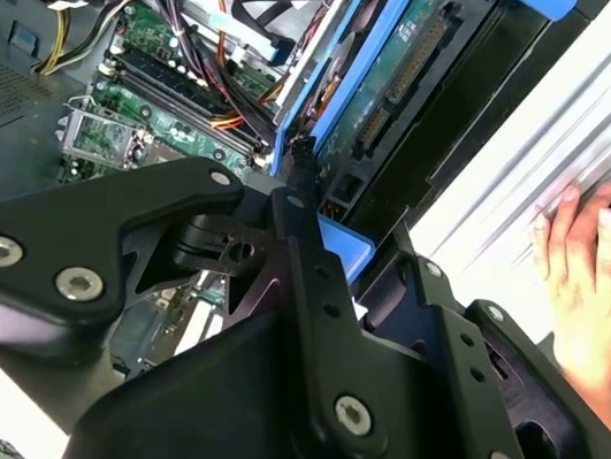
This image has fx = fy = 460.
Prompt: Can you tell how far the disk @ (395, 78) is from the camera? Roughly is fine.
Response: About 5 in.

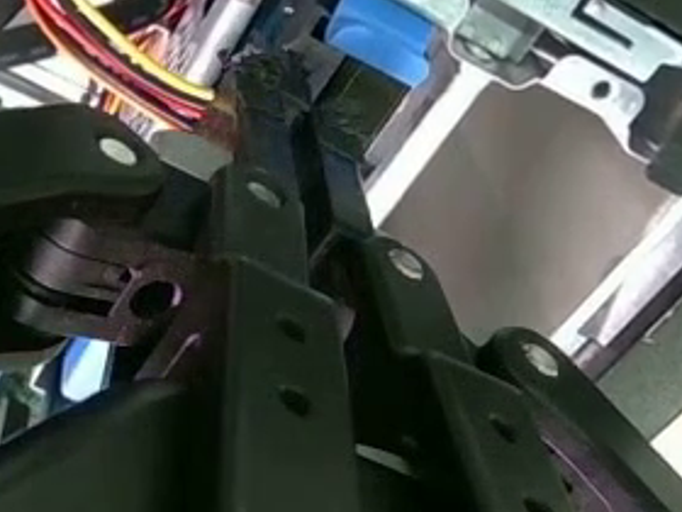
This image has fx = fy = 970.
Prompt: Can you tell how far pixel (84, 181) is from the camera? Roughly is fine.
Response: About 4 in.

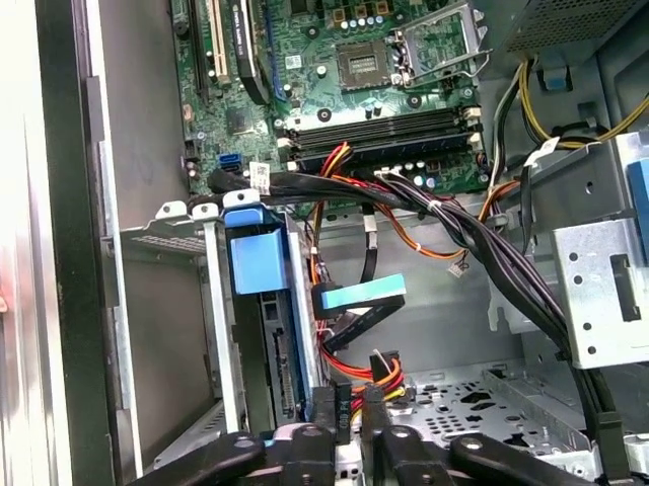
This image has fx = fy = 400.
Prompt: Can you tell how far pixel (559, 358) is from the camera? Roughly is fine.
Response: About 8 in.

